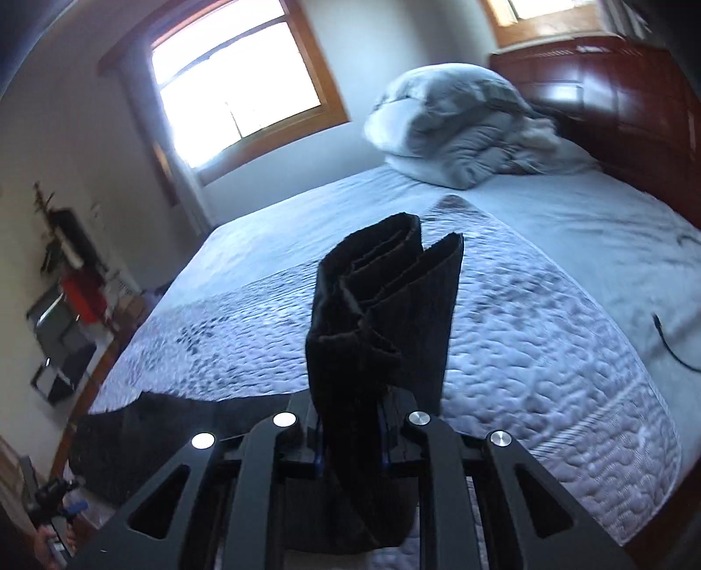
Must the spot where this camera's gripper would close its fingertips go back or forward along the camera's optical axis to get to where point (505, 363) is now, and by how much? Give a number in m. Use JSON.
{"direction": "forward", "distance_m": 0.149}

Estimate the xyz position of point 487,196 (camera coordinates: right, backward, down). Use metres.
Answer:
(0.394, -0.664, -0.292)

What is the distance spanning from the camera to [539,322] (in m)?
0.297

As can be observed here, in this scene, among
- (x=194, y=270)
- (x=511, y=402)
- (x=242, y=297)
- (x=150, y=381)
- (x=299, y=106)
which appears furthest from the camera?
(x=299, y=106)

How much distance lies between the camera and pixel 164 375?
0.498 m

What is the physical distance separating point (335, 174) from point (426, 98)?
119.8 centimetres

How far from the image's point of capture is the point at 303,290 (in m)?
0.617

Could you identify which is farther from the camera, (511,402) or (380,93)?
(380,93)

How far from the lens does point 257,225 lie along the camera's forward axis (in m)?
1.247

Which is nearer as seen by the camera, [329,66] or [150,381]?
[150,381]

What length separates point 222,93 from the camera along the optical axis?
1483 millimetres

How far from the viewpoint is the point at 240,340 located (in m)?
0.531

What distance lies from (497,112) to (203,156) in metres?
2.105

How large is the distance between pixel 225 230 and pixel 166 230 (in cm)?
108.8

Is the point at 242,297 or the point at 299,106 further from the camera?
the point at 299,106

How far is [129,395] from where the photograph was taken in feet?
1.523

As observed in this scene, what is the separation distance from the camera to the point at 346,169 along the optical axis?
1797 mm

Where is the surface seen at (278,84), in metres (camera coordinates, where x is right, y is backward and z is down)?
(-0.544, -1.509, -1.611)

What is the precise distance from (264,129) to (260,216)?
916mm

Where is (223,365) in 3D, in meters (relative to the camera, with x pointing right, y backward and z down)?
(-0.251, -0.476, 0.132)

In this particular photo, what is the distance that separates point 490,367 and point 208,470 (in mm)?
311

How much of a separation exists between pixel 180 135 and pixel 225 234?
1271 millimetres

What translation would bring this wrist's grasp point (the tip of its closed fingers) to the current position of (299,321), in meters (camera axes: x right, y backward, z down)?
(-0.099, -0.385, 0.009)

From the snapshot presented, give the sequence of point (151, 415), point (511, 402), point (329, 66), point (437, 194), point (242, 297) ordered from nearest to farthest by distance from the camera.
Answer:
point (511, 402)
point (151, 415)
point (242, 297)
point (437, 194)
point (329, 66)

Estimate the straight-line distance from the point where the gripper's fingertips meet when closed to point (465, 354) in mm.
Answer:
237

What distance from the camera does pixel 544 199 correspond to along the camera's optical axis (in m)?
0.540

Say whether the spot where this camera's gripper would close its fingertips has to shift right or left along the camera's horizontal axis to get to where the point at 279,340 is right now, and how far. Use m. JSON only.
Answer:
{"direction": "left", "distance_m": 0.134}
